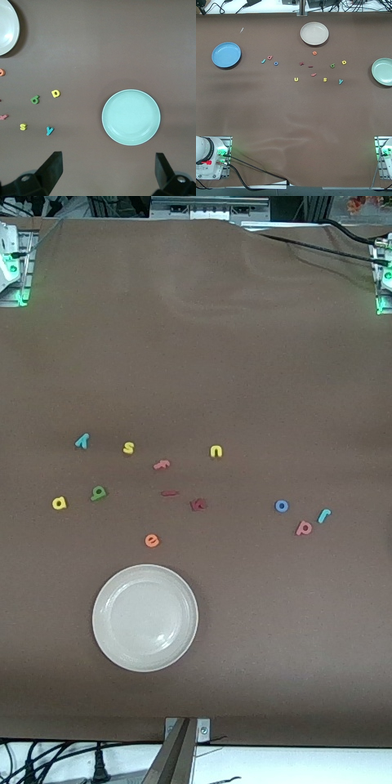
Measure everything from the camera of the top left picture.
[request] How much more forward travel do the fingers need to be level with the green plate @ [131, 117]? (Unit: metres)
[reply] About 0.393 metres.
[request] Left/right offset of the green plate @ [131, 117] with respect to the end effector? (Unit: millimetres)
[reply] I'd say 52 millimetres right.
